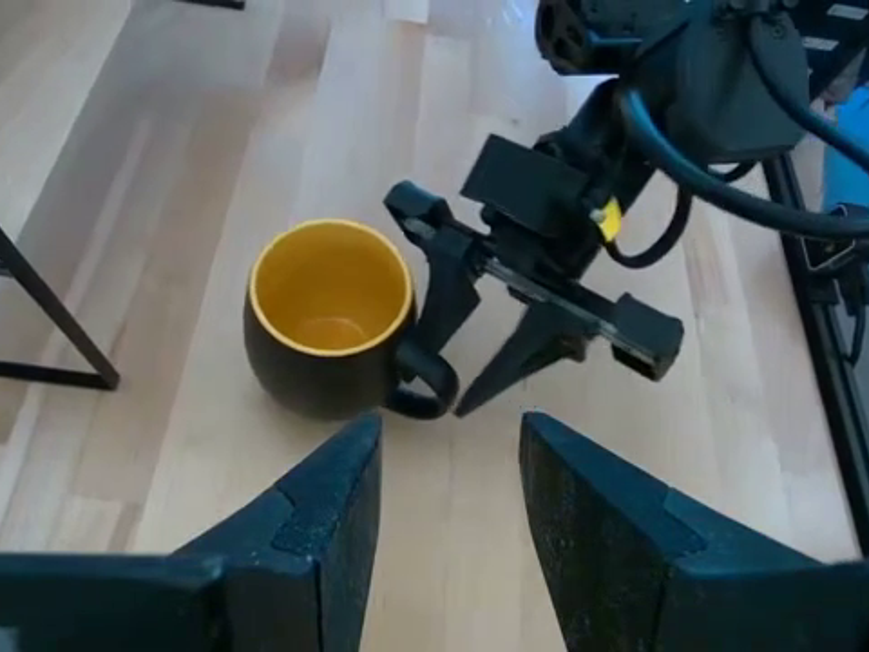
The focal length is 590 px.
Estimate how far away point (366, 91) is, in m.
0.534
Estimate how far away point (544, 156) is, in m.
0.274
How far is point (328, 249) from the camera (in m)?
0.341
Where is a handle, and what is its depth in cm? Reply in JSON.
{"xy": [419, 363], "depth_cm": 32.2}
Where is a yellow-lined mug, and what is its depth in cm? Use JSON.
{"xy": [330, 308], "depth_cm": 37.3}
